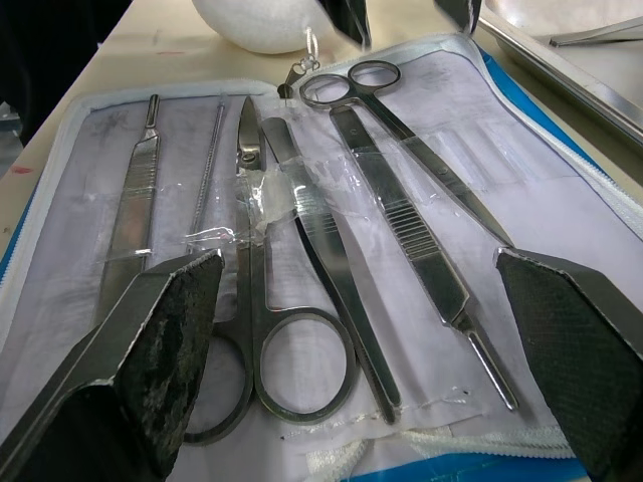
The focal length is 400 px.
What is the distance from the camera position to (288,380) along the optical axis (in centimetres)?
8.4

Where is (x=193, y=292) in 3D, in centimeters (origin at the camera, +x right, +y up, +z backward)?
(-2.9, -1.3, -9.0)

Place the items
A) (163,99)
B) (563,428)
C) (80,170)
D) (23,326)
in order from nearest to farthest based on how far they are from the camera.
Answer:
(563,428), (23,326), (80,170), (163,99)

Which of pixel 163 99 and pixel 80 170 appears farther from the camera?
pixel 163 99

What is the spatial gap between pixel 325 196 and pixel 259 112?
57mm

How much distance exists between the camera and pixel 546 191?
0.371ft

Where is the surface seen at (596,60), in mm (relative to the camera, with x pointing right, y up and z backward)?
(121, 77, -170)

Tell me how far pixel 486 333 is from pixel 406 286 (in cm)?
2.1

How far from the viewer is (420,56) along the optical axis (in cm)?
17.7

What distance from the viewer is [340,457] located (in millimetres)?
73

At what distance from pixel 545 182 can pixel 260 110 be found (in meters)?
0.105

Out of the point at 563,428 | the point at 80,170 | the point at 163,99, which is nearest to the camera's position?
the point at 563,428

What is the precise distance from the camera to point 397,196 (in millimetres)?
117

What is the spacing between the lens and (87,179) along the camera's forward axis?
12.9 cm

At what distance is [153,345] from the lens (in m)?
0.063

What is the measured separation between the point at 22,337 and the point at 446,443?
0.095m

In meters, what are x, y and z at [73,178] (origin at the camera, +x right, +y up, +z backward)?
(-0.082, 0.020, -0.131)

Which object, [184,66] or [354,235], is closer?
[354,235]

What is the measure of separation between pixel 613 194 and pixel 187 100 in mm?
154

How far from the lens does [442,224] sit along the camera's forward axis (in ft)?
0.357

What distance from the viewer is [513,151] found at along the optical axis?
0.127m

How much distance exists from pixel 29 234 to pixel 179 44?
148 millimetres

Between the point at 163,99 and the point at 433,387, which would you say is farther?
the point at 163,99
